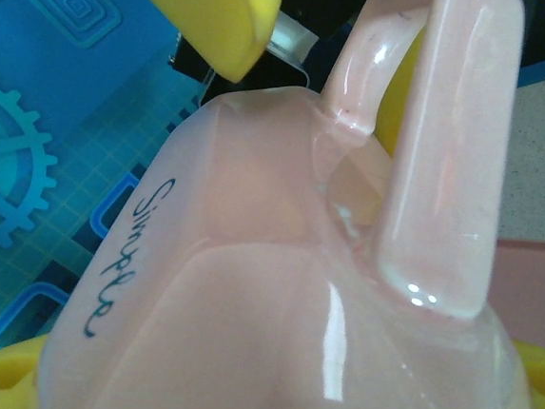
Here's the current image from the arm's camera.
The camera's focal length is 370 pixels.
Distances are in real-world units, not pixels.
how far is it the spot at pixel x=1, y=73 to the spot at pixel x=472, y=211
approx. 0.677 meters

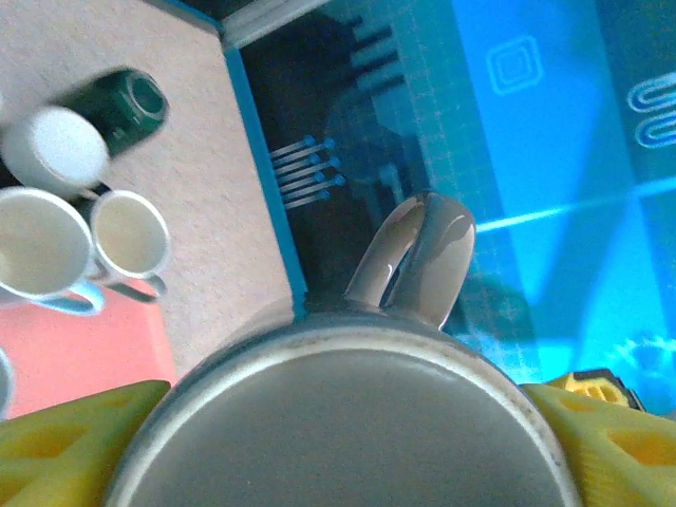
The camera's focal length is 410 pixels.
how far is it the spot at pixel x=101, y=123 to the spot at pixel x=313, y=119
approx. 0.456 meters

